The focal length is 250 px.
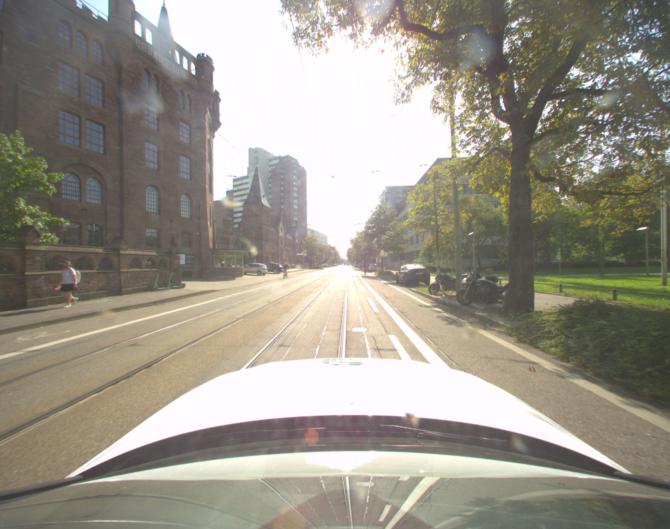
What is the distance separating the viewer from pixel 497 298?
828 cm

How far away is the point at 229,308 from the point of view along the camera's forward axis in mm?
8905

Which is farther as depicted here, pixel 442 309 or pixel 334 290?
pixel 334 290

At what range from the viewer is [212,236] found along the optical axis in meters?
31.1

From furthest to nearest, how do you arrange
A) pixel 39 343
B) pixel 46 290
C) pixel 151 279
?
pixel 151 279 > pixel 46 290 > pixel 39 343

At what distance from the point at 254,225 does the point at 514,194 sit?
43.5 m

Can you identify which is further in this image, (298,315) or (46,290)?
(46,290)

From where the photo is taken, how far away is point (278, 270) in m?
40.2

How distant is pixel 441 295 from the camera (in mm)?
11695

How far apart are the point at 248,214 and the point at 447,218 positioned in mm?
39383

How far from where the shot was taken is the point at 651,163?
4.51 m

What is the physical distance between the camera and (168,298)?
39.1 feet

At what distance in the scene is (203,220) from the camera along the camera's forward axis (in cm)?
2643

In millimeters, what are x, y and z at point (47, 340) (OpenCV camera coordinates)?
(-6259, 1633, 5371)

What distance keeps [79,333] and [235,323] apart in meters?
3.42

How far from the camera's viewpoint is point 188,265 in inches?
986

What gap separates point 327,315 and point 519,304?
210 inches

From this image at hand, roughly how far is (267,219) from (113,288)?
36.4 meters

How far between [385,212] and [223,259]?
21.3 meters

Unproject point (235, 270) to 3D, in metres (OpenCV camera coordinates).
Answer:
(-12.00, 0.88, 28.73)

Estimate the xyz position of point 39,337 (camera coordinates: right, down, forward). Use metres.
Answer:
(-6.70, 1.64, 5.60)

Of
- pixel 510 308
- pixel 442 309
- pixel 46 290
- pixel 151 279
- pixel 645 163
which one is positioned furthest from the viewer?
pixel 151 279

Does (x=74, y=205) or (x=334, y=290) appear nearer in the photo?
(x=334, y=290)
